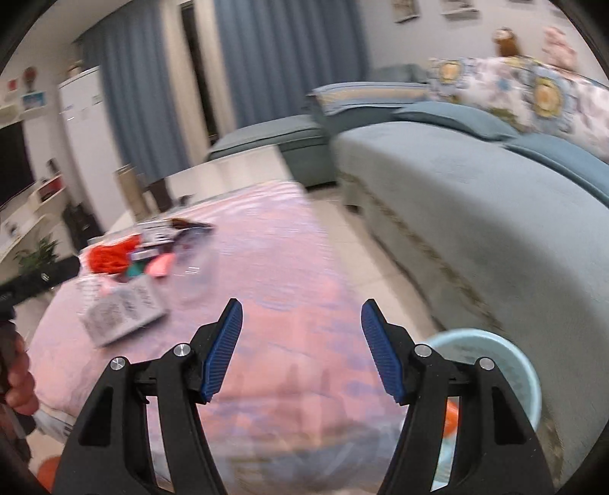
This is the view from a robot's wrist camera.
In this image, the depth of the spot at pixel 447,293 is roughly 20.1 in.
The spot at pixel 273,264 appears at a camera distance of 12.4 in.
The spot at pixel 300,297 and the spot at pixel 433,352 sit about 7.6 in from each other.
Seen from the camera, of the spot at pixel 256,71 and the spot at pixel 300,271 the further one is the spot at pixel 256,71.
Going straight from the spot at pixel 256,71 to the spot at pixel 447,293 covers 93.8 in.
